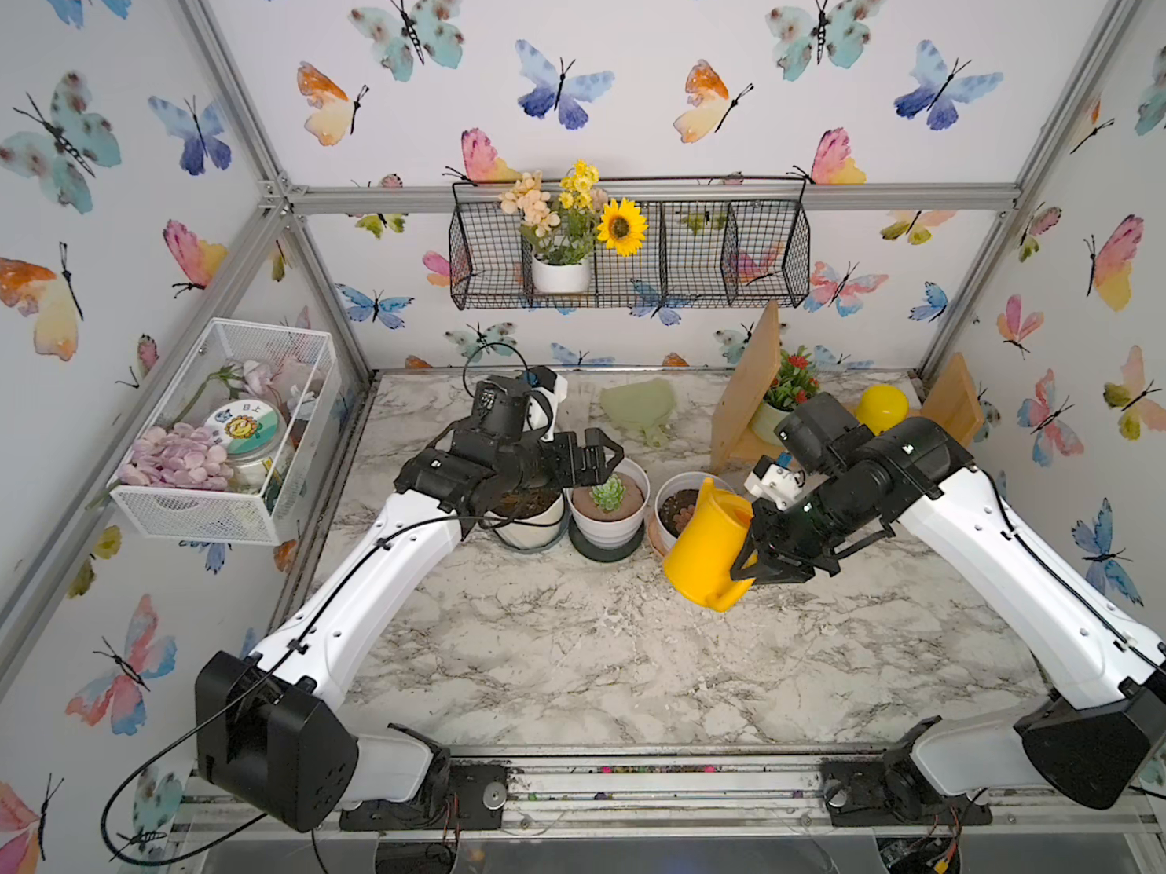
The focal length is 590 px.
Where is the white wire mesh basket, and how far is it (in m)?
(231, 457), 0.643 m
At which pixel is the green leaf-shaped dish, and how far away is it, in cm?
(647, 406), 118.9 cm
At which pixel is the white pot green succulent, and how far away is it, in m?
(611, 514), 0.921 m
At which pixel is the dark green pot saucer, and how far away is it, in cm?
(595, 553), 95.9 cm
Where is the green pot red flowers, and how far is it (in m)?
(797, 378), 0.958 m
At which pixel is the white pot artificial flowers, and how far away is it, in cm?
(564, 215), 86.4 cm
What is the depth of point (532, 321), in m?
1.180
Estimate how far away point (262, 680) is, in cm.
42.3
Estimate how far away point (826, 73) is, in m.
0.832
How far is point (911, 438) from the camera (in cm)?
49.8
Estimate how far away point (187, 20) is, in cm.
74.8
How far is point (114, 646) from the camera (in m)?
0.665
